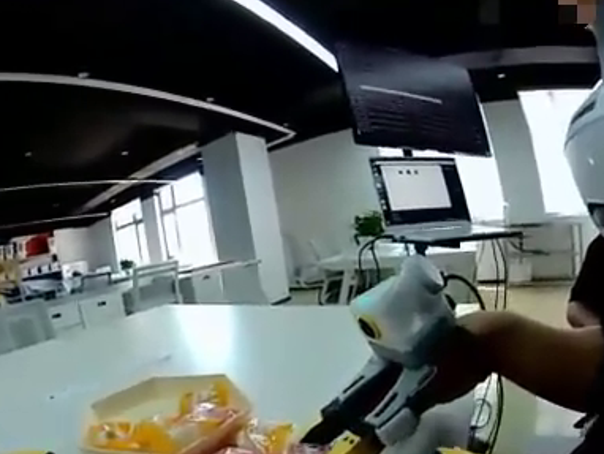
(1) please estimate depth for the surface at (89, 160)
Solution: 411.0 centimetres.
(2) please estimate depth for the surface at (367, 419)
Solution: 22.5 centimetres.
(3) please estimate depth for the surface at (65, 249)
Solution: 496.4 centimetres.
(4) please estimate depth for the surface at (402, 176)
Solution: 102.0 centimetres.
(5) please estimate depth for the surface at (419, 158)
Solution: 105.0 centimetres.
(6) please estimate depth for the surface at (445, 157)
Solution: 107.6 centimetres.
